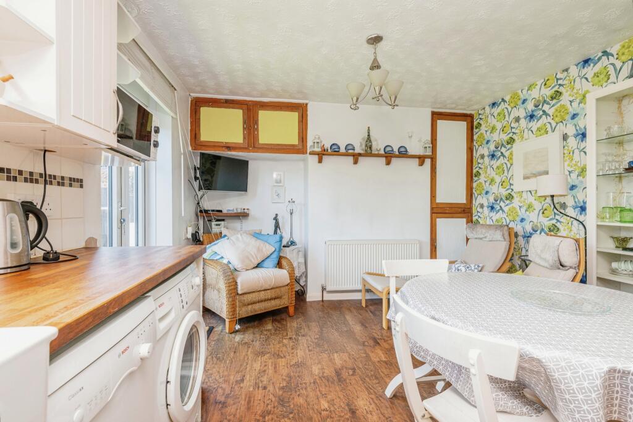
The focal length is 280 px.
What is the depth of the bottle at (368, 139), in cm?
342.8
